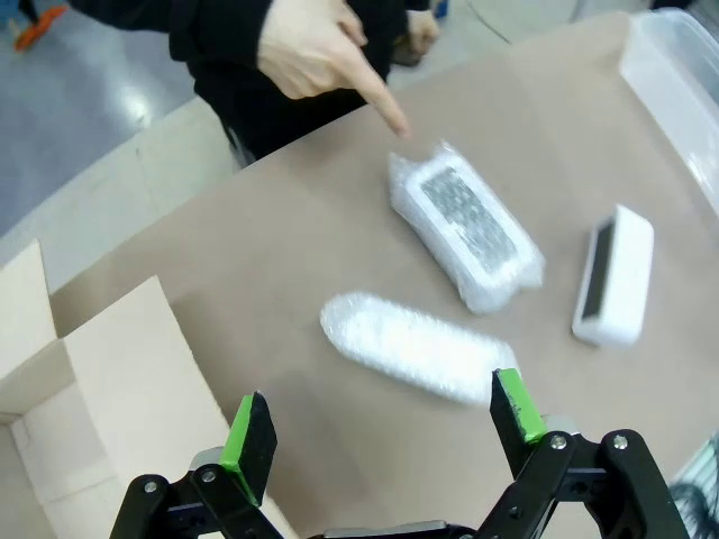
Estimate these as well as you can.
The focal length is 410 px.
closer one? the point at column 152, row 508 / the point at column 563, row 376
The point at column 152, row 508.
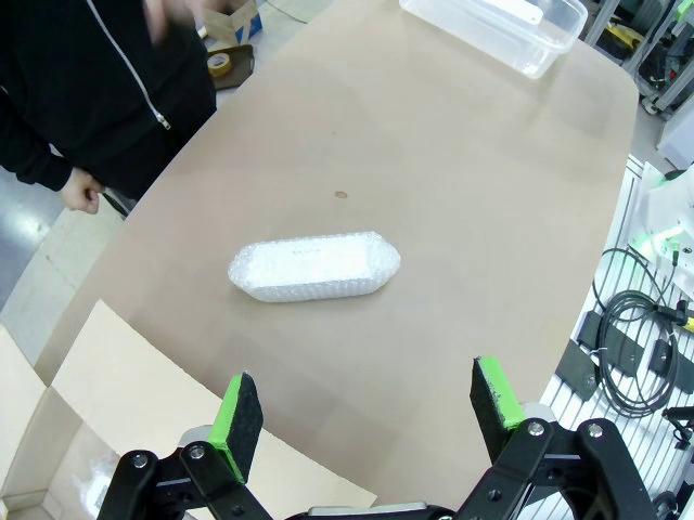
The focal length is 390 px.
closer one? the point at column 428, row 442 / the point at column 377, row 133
The point at column 428, row 442.
